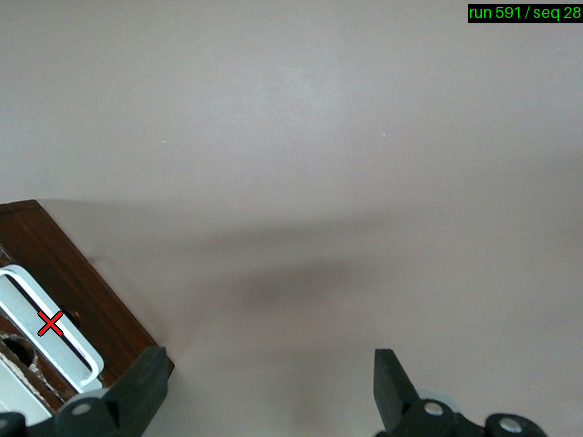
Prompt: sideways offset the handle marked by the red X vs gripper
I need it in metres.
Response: left 0.275

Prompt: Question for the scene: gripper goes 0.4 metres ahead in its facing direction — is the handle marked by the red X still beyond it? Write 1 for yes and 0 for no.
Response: 0

